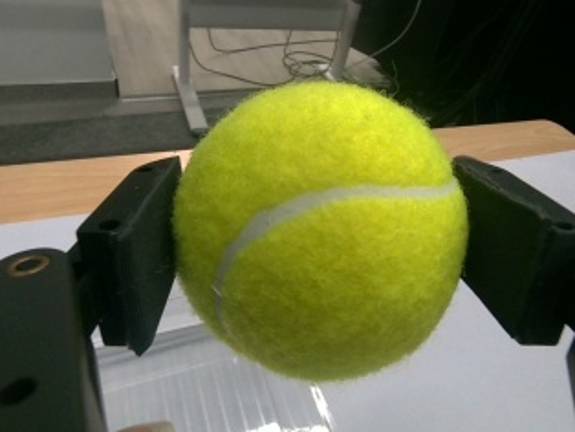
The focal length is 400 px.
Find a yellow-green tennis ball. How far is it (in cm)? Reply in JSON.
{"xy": [319, 211], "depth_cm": 7.6}
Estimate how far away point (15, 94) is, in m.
1.501
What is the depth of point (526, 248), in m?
0.081
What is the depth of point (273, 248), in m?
0.078
